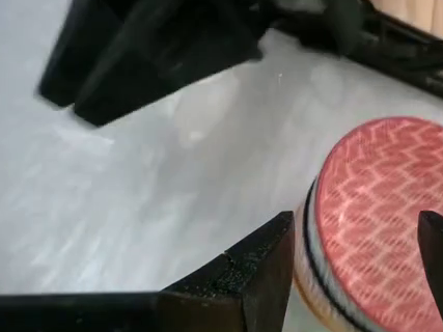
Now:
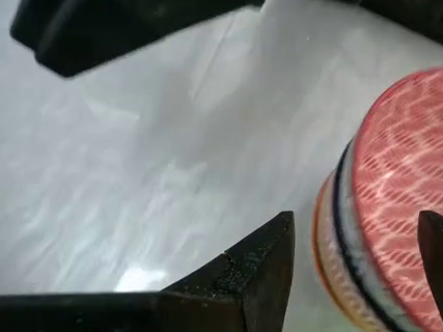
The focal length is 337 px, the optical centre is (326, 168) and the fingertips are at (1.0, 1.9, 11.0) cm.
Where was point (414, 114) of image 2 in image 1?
[367, 152]
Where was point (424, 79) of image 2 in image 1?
[372, 127]
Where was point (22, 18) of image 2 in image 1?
[50, 77]
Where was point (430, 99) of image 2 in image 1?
[378, 140]
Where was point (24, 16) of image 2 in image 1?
[52, 75]
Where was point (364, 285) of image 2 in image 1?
[331, 294]
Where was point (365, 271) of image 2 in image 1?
[330, 282]
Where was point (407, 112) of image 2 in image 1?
[361, 151]
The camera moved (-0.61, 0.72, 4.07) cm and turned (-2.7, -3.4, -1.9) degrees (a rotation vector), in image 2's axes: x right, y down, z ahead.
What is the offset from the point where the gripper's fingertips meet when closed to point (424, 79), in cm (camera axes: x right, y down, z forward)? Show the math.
In image 1: (372, 127)
Lens distortion: small
With the camera's turn undone = (372, 127) rotated by (2.7, 3.4, 1.9) degrees = (395, 112)
Shift in y = 112 − 79 = 33 px
Pixels from centre = 112 − 168 = -56 px
Depth = (focal length × move down − pixels from centre × move ahead) ÷ shift = (337 × 0.72 − (-56) × 4.07) ÷ 33 = (242.64 − (-227.92)) ÷ 33 = 470.56 ÷ 33 = 14.3 cm
Right of the camera = (x − centre x) × depth ÷ focal length = (424 − 326) × 14.3 ÷ 337 = 4.2 cm
Down from the camera = (y − centre y) × depth ÷ focal length = (79 − 168) × 14.3 ÷ 337 = -3.8 cm
From the fingertips = (right, down, depth) − fingertips = (4.2, -3.8, 14.3) − (1.0, 1.9, 11.0) = (3.2, -5.7, 3.3) cm
Between the fingers? no
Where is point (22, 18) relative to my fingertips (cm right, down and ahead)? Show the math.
In image 1: (50, 77)
Lens distortion: small
With the camera's turn undone = (50, 77) rotated by (2.7, 3.4, 1.9) degrees = (82, 56)
Shift in x = 82 − 22 = 60 px
Pixels from centre = 82 − 326 = -244 px
Depth = (focal length × move right − pixels from centre × move ahead) ÷ shift = (337 × (-0.61) − (-244) × 4.07) ÷ 60 = (-205.57 − (-993.08)) ÷ 60 = 787.51 ÷ 60 = 13.1 cm
Right of the camera ≈ -12.0 cm
Down from the camera ≈ -5.9 cm
From the fingertips = (right, down, depth) − fingertips = (-12.0, -5.9, 13.1) − (1.0, 1.9, 11.0) = (-13.0, -7.8, 2.1) cm
Between the fingers? no
